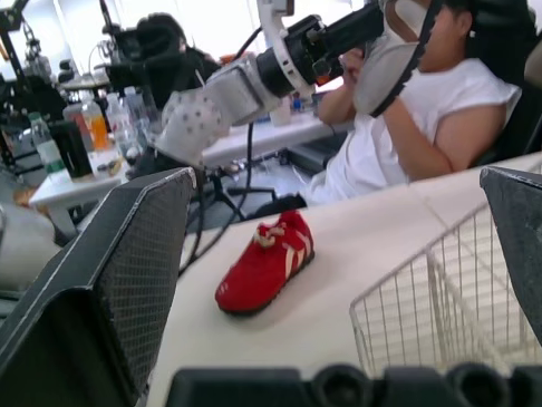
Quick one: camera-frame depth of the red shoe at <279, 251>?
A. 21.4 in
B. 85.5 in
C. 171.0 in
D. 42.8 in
A
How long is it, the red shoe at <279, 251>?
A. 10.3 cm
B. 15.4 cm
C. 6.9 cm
B
